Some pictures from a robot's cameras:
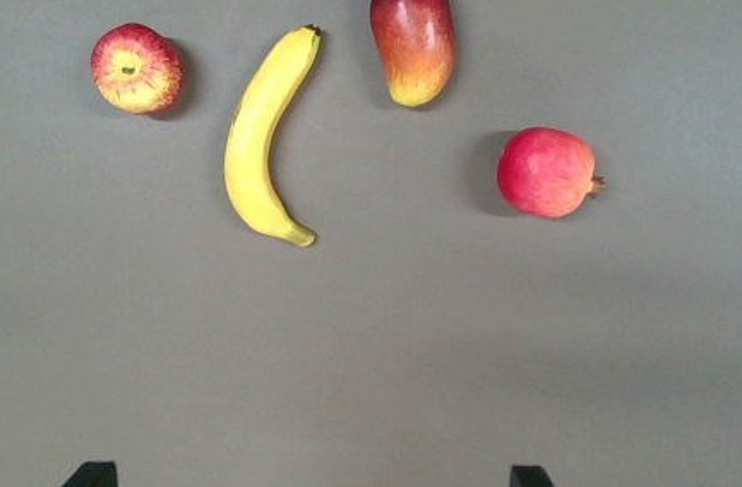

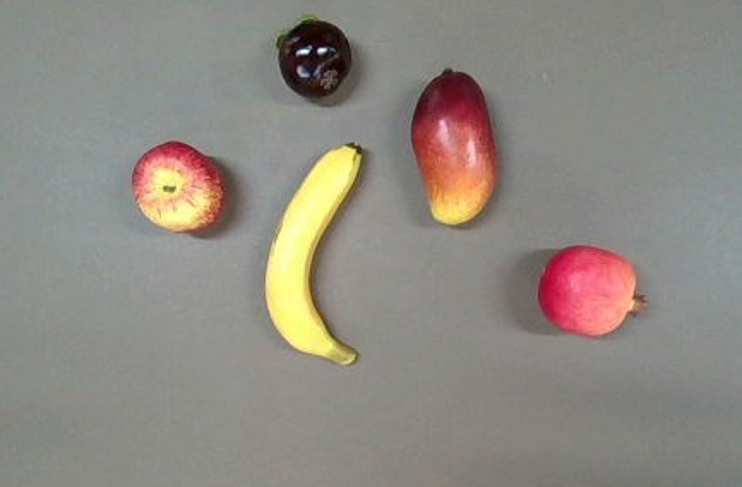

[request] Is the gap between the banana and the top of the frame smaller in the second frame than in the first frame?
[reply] no
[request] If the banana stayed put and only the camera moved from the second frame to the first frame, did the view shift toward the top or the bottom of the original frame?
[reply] the bottom
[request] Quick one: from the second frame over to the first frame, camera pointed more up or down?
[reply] down
